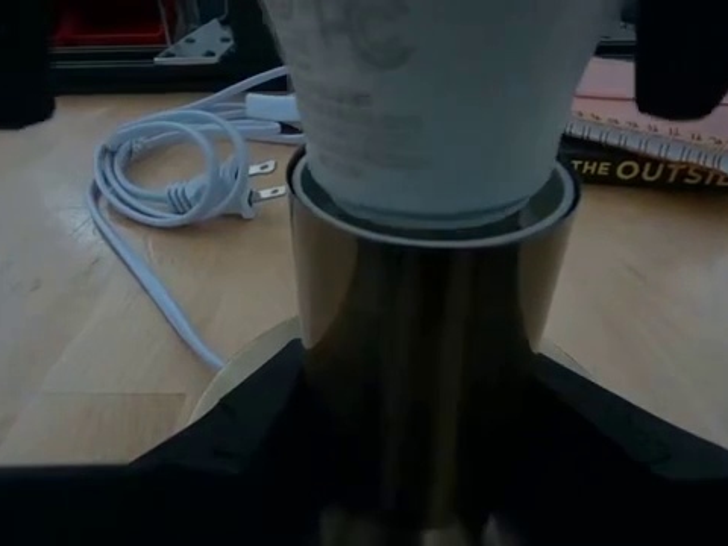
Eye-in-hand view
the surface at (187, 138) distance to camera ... 28.4 centimetres
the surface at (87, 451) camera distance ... 13.0 centimetres
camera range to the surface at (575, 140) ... 23.7 centimetres
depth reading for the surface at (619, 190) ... 24.2 centimetres
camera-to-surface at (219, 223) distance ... 22.6 centimetres
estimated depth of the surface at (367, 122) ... 5.4 centimetres
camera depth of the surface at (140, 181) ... 24.9 centimetres
